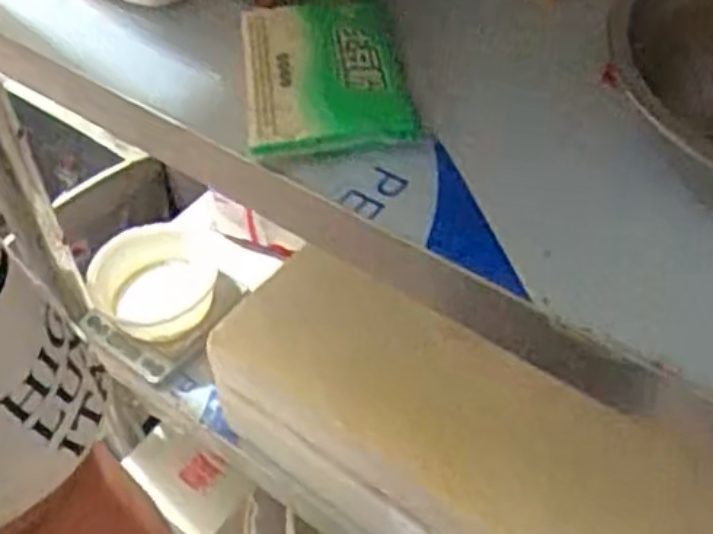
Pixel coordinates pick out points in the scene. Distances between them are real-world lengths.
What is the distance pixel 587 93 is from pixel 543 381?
0.191m

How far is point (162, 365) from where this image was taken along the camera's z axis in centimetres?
77.7

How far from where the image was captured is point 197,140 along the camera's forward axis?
1.451 feet

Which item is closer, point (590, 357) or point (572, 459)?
point (590, 357)

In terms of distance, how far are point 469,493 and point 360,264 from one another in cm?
23.7

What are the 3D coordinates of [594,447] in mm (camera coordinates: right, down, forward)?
(146, 110, 564)

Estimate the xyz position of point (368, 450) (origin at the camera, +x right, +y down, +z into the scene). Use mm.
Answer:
(8, 125, 624)

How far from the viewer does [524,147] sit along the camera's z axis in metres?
0.650

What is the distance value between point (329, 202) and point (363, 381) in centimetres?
24.8

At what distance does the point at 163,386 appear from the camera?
2.544 feet

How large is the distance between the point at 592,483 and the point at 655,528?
0.042 meters

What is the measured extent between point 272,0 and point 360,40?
2.71 inches

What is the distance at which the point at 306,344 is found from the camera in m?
0.646

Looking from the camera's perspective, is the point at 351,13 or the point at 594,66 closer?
the point at 351,13

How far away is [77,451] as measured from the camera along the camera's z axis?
34.8 cm

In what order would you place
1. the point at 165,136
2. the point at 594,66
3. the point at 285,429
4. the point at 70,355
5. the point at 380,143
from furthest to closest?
the point at 285,429 → the point at 594,66 → the point at 165,136 → the point at 380,143 → the point at 70,355

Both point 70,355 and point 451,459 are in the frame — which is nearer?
point 70,355

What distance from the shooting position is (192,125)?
44.1 cm

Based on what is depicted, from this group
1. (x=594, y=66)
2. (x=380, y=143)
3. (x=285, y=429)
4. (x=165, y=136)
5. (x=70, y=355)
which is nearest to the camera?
(x=70, y=355)

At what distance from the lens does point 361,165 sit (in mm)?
415

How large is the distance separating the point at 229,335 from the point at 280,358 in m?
0.043

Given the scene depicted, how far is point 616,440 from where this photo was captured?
557 mm

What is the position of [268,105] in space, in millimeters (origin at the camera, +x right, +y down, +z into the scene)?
(-44, -80, 439)
